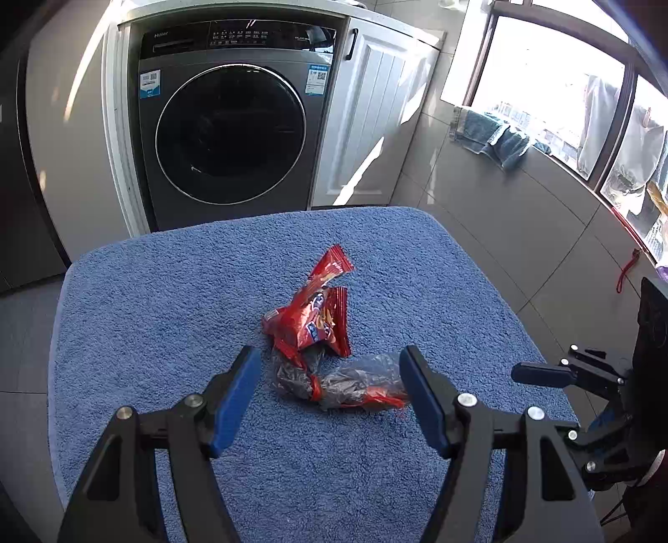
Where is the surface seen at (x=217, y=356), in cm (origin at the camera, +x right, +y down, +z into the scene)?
(-9.8, 6.5, 20.3)

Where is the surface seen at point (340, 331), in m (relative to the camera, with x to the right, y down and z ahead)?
(0.009, 0.043, 0.222)

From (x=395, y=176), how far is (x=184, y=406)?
47.03 inches

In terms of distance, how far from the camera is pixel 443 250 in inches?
14.49

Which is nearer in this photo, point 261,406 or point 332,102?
point 261,406

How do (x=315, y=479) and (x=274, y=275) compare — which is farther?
(x=274, y=275)

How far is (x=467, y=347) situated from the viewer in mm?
256

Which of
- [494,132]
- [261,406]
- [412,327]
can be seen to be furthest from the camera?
[494,132]

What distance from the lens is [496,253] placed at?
0.718 m

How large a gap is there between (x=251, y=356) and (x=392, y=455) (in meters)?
0.152

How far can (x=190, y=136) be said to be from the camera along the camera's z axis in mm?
597

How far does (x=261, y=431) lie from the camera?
169 mm

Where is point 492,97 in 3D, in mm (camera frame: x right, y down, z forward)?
(643, -728, 658)

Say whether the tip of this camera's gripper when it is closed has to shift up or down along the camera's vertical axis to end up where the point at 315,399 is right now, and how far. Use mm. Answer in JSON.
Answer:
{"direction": "down", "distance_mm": 56}

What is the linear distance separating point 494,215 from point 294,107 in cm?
72.3

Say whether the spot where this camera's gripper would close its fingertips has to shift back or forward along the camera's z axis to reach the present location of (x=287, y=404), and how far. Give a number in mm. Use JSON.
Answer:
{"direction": "forward", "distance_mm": 58}

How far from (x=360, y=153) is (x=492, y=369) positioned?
92.6 cm

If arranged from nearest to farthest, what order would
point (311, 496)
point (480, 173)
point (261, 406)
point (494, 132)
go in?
point (311, 496) → point (261, 406) → point (494, 132) → point (480, 173)

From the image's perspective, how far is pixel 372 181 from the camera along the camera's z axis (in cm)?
106.5

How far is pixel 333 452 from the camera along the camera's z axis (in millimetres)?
167

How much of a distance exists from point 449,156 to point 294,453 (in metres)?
0.997

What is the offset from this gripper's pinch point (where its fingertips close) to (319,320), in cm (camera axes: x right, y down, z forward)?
(-0.8, -0.7, 5.1)

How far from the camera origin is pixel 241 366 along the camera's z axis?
0.316 feet

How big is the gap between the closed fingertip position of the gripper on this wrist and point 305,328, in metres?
0.044

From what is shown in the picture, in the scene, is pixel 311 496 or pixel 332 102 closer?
pixel 311 496

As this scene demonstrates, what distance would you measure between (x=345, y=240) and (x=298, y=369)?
0.639ft

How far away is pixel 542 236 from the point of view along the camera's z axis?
54.4 cm
